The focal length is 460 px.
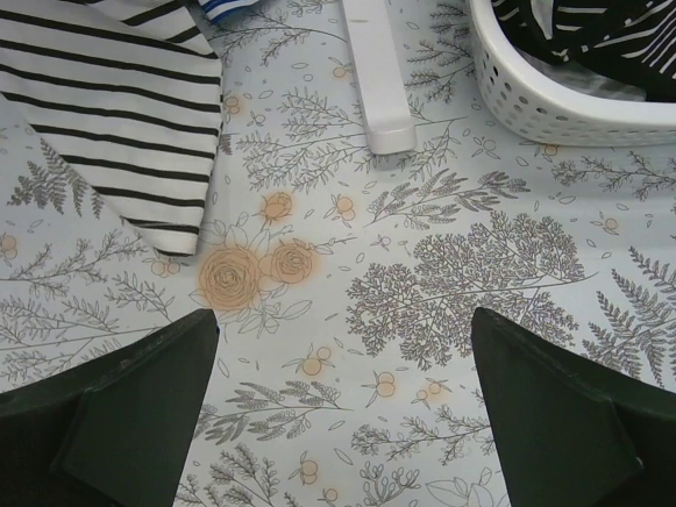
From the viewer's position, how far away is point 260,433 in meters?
0.28

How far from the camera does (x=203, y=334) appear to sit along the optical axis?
0.441ft

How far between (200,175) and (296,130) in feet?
0.23

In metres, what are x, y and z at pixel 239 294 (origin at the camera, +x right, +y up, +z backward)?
(-0.063, -0.027, -0.295)

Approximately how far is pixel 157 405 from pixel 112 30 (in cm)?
31.5

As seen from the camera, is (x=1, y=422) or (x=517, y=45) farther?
(x=517, y=45)

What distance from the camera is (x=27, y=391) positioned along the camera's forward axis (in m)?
0.08

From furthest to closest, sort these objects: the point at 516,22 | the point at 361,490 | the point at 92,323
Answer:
1. the point at 92,323
2. the point at 361,490
3. the point at 516,22

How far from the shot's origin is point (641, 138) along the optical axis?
277 millimetres

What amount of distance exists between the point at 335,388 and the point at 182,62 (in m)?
0.25

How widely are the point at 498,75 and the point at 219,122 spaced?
0.18m

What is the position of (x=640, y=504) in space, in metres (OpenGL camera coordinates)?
(0.044, -0.036, -0.064)

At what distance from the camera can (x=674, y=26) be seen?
24.8 cm

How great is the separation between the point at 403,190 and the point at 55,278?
23.7cm

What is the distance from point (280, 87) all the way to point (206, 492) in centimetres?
26.8

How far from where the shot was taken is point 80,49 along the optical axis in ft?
1.07

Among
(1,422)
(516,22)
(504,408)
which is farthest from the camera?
(516,22)

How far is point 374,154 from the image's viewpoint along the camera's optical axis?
31.0 centimetres

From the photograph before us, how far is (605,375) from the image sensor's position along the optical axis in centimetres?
8.8

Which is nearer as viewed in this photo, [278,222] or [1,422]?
[1,422]

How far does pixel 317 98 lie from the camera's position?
320 millimetres

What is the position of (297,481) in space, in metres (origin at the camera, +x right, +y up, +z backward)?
(-0.024, -0.137, -0.270)

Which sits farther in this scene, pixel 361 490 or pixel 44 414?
pixel 361 490
